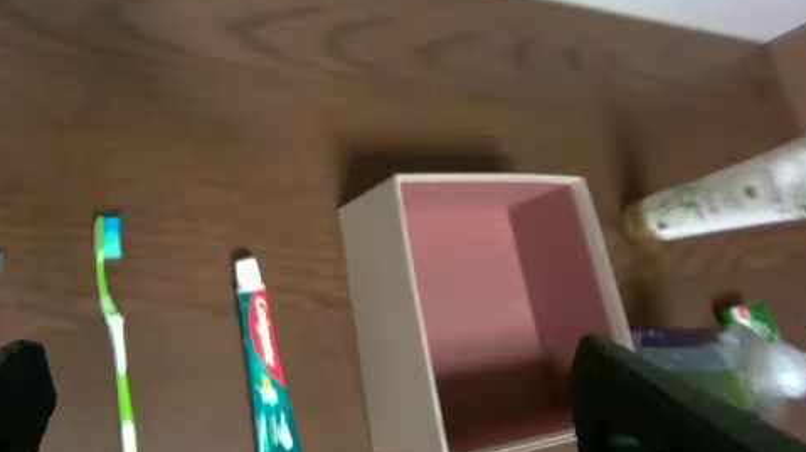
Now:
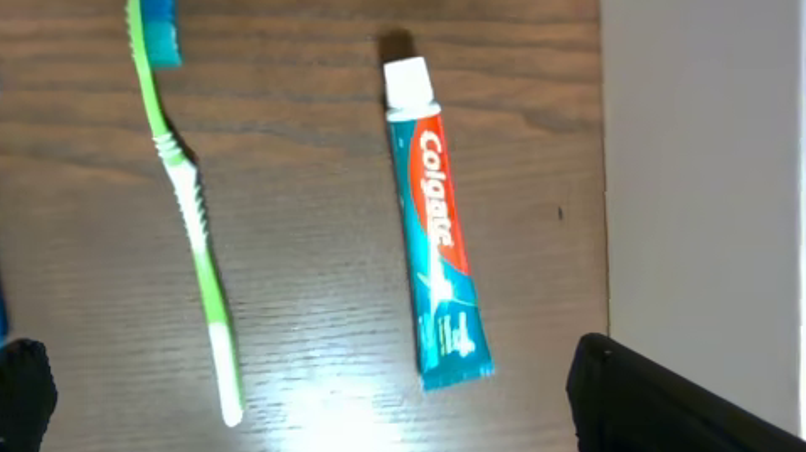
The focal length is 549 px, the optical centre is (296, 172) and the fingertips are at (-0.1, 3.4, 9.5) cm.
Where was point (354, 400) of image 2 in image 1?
out of view
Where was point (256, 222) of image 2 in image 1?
[157, 355]
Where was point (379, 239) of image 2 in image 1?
[231, 367]
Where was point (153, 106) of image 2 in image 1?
[103, 280]
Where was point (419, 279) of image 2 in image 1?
[256, 389]
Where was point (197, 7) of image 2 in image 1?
[132, 228]
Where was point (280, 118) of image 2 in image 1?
[174, 293]
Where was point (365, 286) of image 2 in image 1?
[223, 398]
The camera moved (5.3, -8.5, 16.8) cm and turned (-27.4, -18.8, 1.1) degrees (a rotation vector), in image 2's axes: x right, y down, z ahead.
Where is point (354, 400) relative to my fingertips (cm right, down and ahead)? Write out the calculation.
In image 1: out of view, so can't triangulate
Estimated depth ≈ 24.9 cm
Right of the camera = (x − centre x) × depth / focal length = (354 − 296) × 24.9 / 549 = 2.6 cm
Down from the camera = (y − centre y) × depth / focal length = (400 − 172) × 24.9 / 549 = 10.3 cm
From the fingertips = (right, down, depth) − fingertips = (2.6, 10.3, 24.9) − (-0.1, 3.4, 9.5) = (2.7, 6.9, 15.4) cm
Between the fingers? no
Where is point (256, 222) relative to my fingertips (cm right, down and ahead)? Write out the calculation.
In image 1: (157, 355)
Lens distortion: small
Corrected for the turn = (157, 355) rotated by (27.4, 18.8, -1.1) degrees = (346, 83)
Shift in y = 83 − 222 = -139 px
Pixels from centre = 83 − 172 = -89 px
Depth = (focal length × move down − pixels from centre × move ahead) / shift = (549 × (-8.5) − (-89) × 16.8) / (-139) = (-4666.5 − (-1495.2)) / (-139) = -3171.3 / (-139) = 22.8 cm
Right of the camera = (x − centre x) × depth / focal length = (256 − 296) × 22.8 / 549 = -1.7 cm
Down from the camera = (y − centre y) × depth / focal length = (222 − 172) × 22.8 / 549 = 2.1 cm
From the fingertips = (right, down, depth) − fingertips = (-1.7, 2.1, 22.8) − (-0.1, 3.4, 9.5) = (-1.6, -1.3, 13.3) cm
Between the fingers? no
